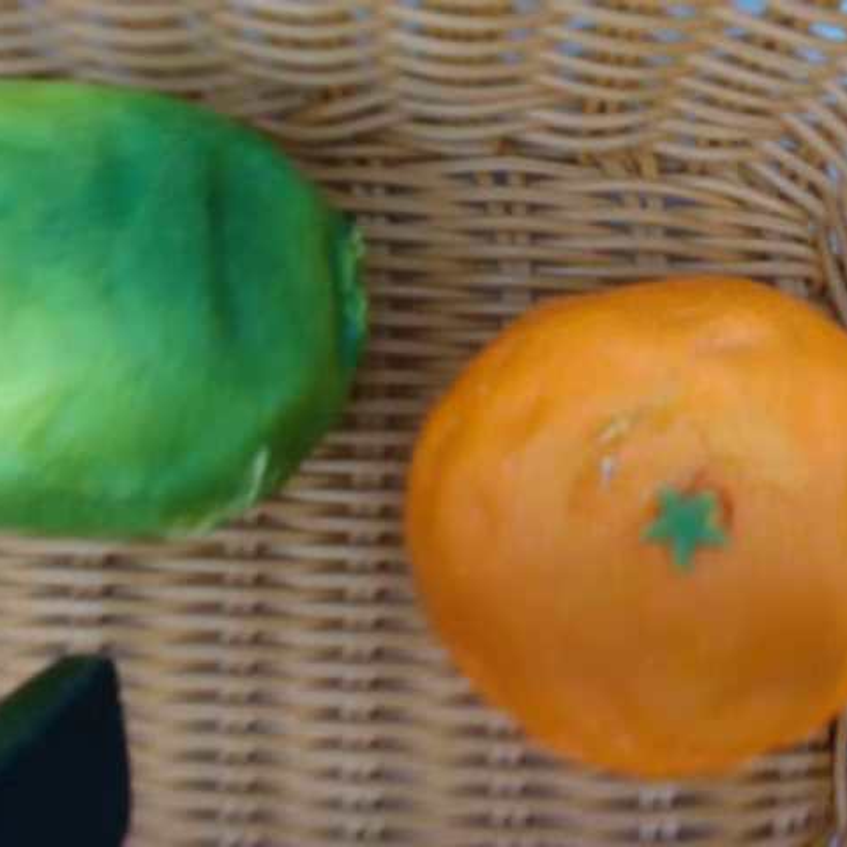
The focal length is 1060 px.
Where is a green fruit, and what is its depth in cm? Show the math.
Position in the image: (115, 309)
Edges: (134, 90), (134, 539)
Apparent size = 539 - 90 = 449 px
Physical size ≈ 6.2 cm
Depth = focal length × physical size / apparent size = 1060 × 6.2 / 449 = 14.6 cm
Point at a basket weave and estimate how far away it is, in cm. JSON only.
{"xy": [486, 159], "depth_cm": 19.6}
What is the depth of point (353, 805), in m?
0.19
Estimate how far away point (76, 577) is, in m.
0.19
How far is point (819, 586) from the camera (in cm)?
14.9
